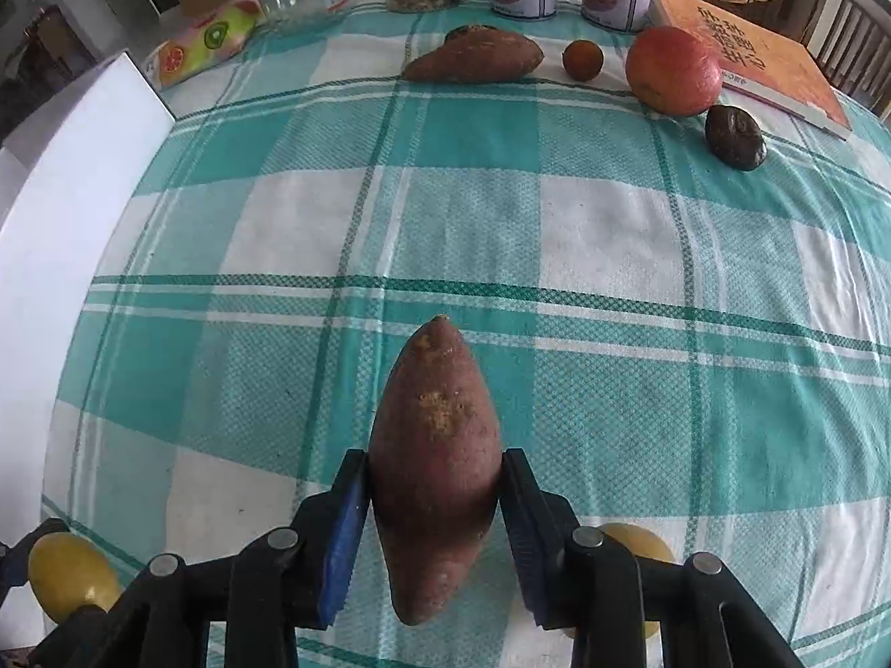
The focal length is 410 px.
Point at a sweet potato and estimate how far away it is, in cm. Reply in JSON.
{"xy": [435, 462], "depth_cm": 9.7}
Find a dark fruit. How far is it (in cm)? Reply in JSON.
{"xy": [735, 137], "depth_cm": 17.2}
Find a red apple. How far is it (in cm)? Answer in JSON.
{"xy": [675, 71], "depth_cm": 16.4}
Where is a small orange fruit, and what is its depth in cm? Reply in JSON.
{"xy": [581, 59], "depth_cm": 20.8}
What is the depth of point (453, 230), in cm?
19.5
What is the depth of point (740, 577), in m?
0.126
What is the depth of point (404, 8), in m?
0.281
